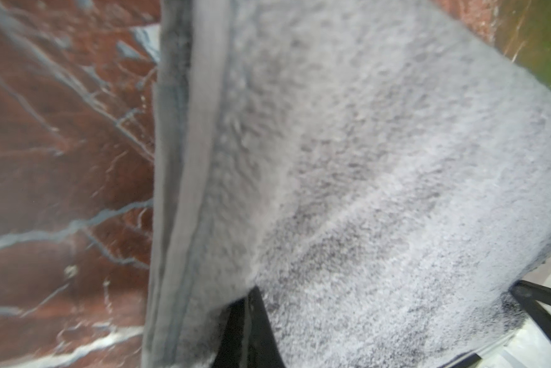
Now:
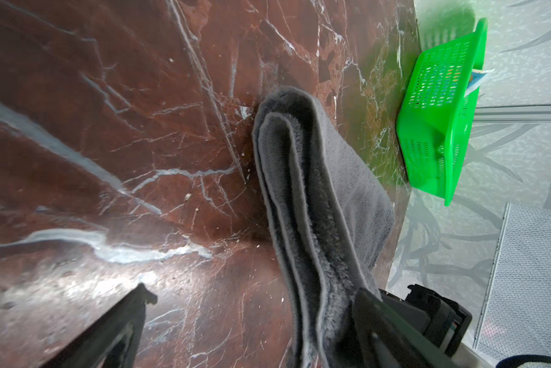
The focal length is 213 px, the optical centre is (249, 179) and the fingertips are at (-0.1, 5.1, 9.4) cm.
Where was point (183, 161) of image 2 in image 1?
[18, 217]
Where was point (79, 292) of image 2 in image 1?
out of view
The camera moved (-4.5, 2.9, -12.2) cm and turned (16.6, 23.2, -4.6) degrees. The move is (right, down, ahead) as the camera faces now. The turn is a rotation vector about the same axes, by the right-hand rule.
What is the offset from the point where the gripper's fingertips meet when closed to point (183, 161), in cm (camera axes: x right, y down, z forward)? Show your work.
Match in image 1: (18, 217)
Lens distortion: small
Corrected for the turn = (18, 217) rotated by (-16.6, -23.2, 4.6) degrees = (-463, 325)
Disparity in x = -463 - 183 = -646 px
Pixels from centre = -463 - 249 = -712 px
Depth = (focal length * move right - pixels from centre * move ahead) / disparity = (213 * (-4.5) - (-712) * (-12.2)) / (-646) = (-958.5 - 8686.4) / (-646) = -9644.9 / (-646) = 14.9 cm
Right of the camera ≈ -4.6 cm
Down from the camera ≈ -1.1 cm
Offset = (right, down, depth) - fingertips = (-4.6, -1.1, 14.9) - (-0.1, 5.1, 9.4) = (-4.5, -6.2, 5.5) cm
Would the fingertips close on that exact spot? no
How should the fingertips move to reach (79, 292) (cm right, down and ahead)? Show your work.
Match in image 1: out of view, so can't triangulate
Depth by eye ≈ 12.0 cm
Right of the camera ≈ -9.6 cm
Down from the camera ≈ 6.0 cm
Offset = (right, down, depth) - fingertips = (-9.6, 6.0, 12.0) - (-0.1, 5.1, 9.4) = (-9.5, 0.9, 2.6) cm
Would the fingertips close on that exact spot? no
